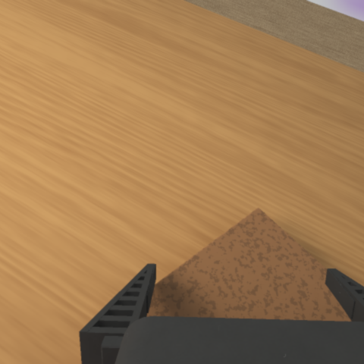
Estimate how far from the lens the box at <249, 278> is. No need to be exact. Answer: Approx. 194 millimetres
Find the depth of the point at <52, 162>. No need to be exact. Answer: Approx. 267 millimetres
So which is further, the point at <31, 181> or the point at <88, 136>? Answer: The point at <88, 136>
